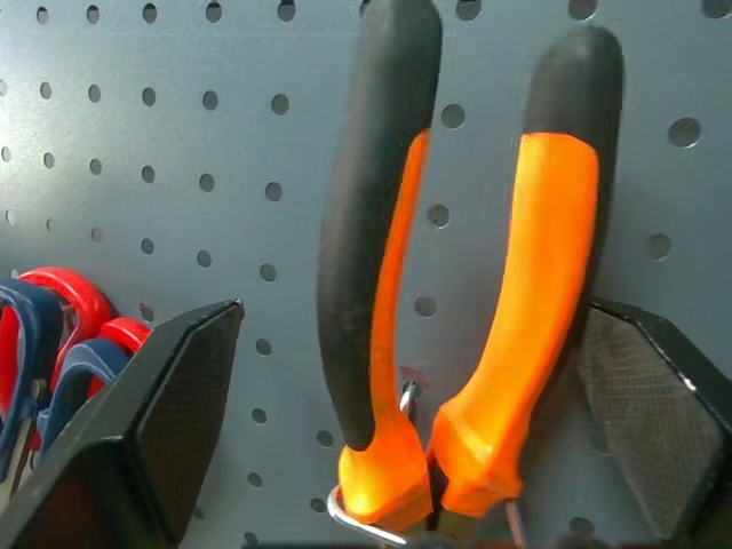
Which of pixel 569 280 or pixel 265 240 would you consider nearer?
pixel 569 280

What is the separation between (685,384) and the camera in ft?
0.212

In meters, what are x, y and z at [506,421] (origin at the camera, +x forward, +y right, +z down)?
(0.087, 0.029, 0.029)

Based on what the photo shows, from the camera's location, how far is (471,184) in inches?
4.43

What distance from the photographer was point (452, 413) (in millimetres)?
93

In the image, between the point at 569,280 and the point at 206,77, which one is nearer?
the point at 569,280

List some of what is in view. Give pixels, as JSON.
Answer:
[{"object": "wire hook", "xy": [389, 535]}]

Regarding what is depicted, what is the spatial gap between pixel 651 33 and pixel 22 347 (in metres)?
0.204

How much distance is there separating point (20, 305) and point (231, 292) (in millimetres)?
74

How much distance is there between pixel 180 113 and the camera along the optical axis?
142 mm

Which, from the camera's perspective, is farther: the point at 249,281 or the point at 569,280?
the point at 249,281

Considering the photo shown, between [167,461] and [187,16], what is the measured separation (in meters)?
0.128

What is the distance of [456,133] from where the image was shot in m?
0.112

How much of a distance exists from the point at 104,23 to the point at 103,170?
0.048 m

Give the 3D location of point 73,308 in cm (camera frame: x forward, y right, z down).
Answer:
(16.2, -10.4, 1.2)

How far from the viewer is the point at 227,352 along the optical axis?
0.302ft

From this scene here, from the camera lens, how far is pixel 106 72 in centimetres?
15.0

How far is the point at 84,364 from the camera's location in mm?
145
